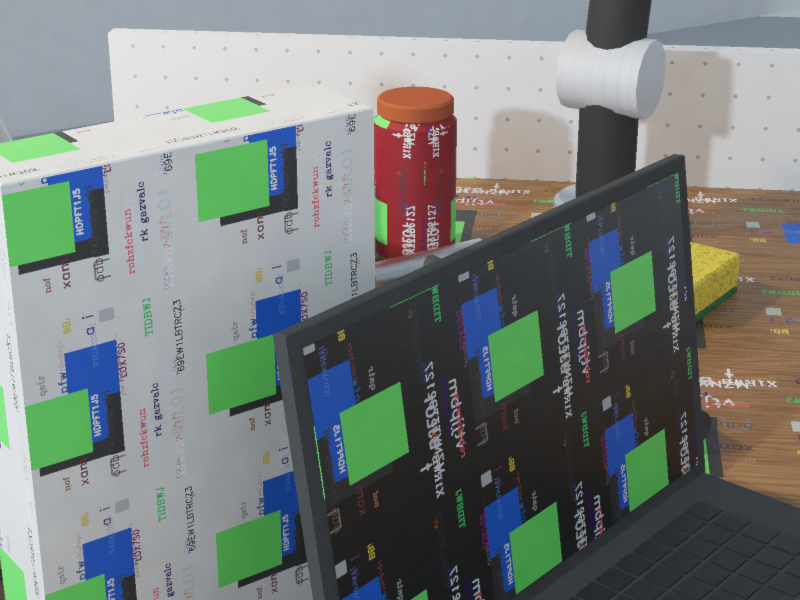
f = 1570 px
**Question:** Seen from the camera, which is farther off, the jar near (x=414, y=171) or the spot at (x=327, y=287)?
A: the spot at (x=327, y=287) B: the jar near (x=414, y=171)
**Answer:** B: the jar near (x=414, y=171)

**Question:** checking depth order, the spot at (x=603, y=476) or the spot at (x=270, y=154) nearer the camera?
A: the spot at (x=603, y=476) B: the spot at (x=270, y=154)
**Answer:** B: the spot at (x=270, y=154)

**Question:** Which is the more distant of the spot at (x=732, y=162) and the spot at (x=745, y=338)?
A: the spot at (x=732, y=162) B: the spot at (x=745, y=338)
**Answer:** A: the spot at (x=732, y=162)

**Question:** whats closer to the camera the spot at (x=235, y=87) or the spot at (x=449, y=339)
A: the spot at (x=235, y=87) B: the spot at (x=449, y=339)
**Answer:** B: the spot at (x=449, y=339)

